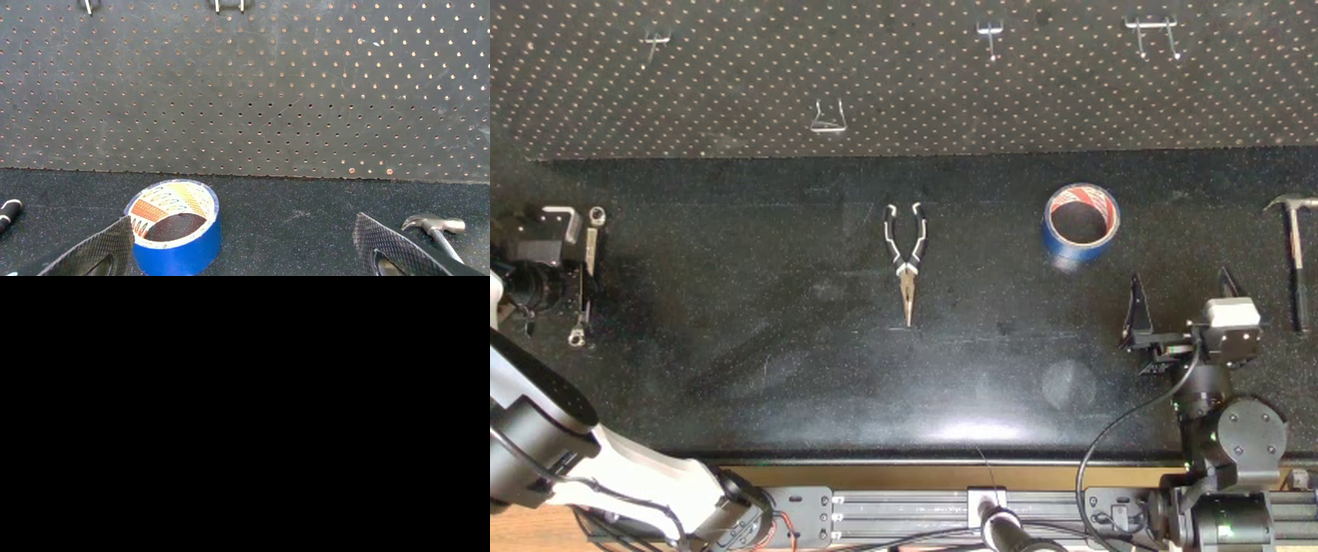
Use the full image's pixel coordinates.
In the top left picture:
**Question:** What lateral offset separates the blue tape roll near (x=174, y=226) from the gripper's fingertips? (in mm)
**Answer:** I'd say 81 mm left.

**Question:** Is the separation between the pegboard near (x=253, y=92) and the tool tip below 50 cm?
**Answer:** Yes

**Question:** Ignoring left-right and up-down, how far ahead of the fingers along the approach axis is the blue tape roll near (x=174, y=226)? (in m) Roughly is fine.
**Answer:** 0.13 m forward.

